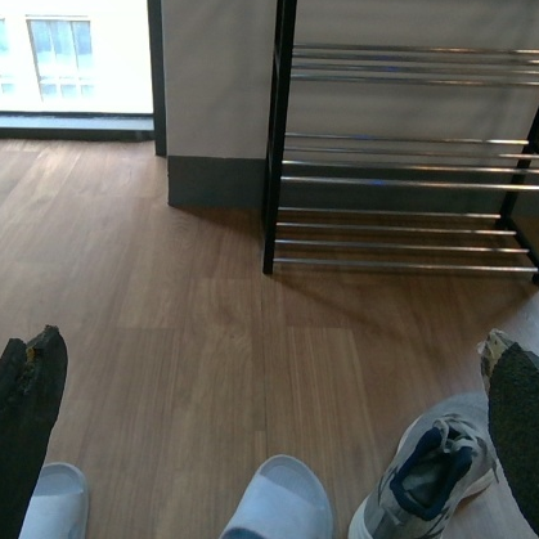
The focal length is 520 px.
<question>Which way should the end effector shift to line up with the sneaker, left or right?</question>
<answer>right</answer>
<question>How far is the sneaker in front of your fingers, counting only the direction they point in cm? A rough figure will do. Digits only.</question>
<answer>20</answer>
